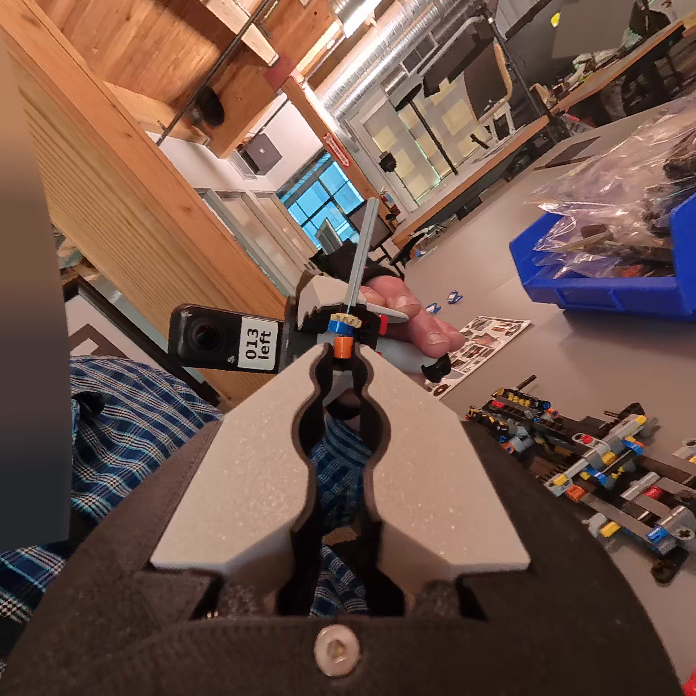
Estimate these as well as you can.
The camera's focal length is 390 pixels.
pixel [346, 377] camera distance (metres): 0.19
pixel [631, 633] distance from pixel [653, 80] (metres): 4.75
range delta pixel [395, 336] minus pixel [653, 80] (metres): -3.19
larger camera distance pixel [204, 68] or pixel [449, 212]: pixel [204, 68]
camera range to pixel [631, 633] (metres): 0.05
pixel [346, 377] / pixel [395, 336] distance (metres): 0.08
